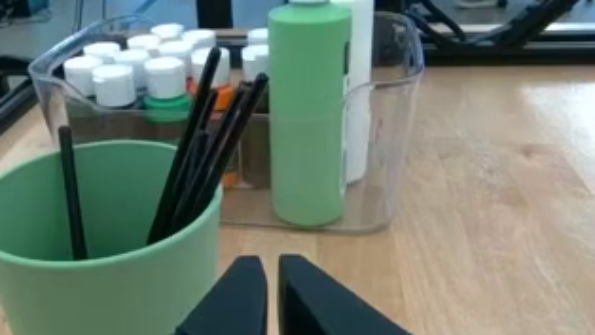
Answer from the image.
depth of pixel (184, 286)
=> 19.5 cm
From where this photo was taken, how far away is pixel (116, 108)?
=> 39.2 cm
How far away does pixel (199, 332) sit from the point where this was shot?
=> 7.3 cm
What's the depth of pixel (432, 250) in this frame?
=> 39.1 cm
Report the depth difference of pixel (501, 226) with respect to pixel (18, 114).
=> -16.5 cm
